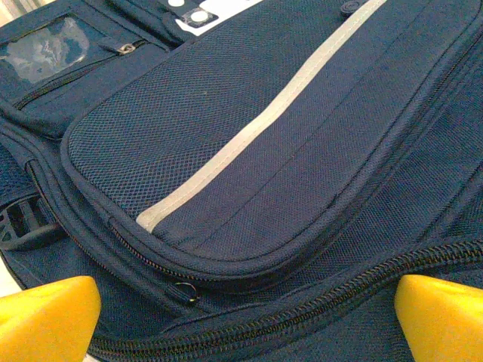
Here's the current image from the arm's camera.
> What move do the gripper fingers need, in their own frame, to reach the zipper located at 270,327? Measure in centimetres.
0.7 cm right, 0.8 cm down, 0.7 cm back
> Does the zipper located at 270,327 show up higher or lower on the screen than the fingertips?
lower
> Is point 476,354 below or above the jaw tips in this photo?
below
